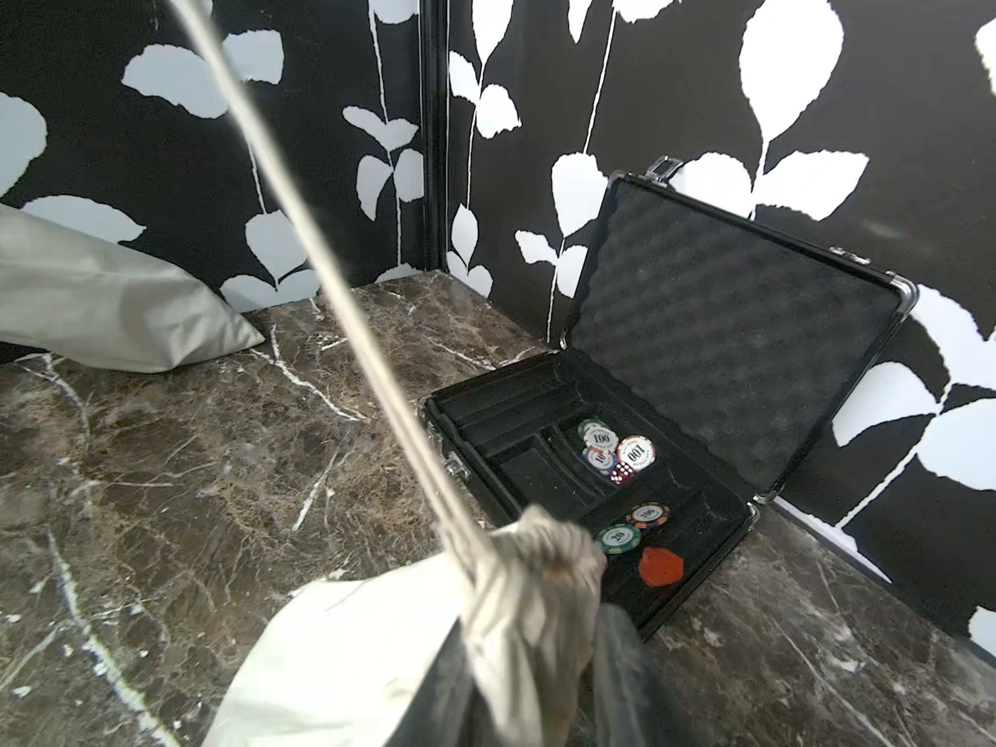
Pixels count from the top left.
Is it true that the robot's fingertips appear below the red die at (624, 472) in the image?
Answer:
yes
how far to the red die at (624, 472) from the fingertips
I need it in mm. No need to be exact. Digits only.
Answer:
344
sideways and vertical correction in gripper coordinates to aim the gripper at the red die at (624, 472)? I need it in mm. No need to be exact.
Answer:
85 to the right; 177 down
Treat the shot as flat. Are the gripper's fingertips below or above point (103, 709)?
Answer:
above
